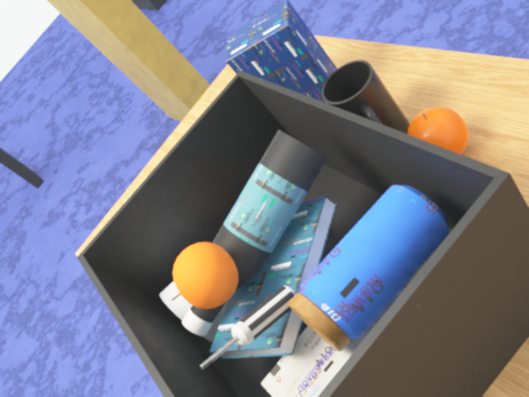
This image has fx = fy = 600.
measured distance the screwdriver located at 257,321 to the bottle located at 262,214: 12.2 centimetres
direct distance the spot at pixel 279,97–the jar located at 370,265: 25.0 centimetres
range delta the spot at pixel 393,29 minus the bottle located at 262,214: 147.0 centimetres
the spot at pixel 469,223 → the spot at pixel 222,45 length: 248.6 centimetres
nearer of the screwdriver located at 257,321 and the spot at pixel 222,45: the screwdriver located at 257,321
